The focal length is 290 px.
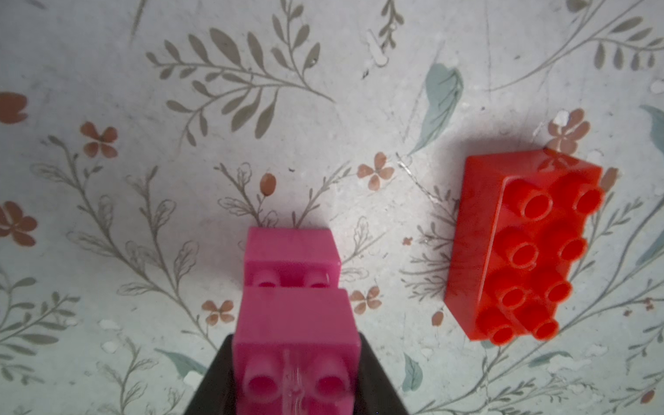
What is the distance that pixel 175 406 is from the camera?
13.5cm

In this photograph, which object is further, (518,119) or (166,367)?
(166,367)

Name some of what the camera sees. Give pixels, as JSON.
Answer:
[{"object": "pink square brick", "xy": [294, 377]}]

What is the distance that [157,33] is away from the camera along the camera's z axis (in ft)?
0.245

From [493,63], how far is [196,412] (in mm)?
120

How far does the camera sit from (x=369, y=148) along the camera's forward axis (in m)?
0.099

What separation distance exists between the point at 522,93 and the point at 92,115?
137 mm

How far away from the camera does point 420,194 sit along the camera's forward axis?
0.111 meters

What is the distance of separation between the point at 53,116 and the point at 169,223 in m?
0.046

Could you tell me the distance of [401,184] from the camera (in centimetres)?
10.7

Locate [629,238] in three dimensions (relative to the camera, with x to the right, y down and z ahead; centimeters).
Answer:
(12.3, 1.1, 13.7)

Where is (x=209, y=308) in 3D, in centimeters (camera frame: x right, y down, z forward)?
(-5.0, 3.8, 11.7)

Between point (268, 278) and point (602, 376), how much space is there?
0.196 meters

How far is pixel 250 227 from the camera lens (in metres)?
0.103

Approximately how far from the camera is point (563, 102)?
4.12 inches

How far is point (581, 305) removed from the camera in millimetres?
152

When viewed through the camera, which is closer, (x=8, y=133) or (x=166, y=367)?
(x=8, y=133)

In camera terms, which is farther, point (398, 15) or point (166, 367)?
point (166, 367)
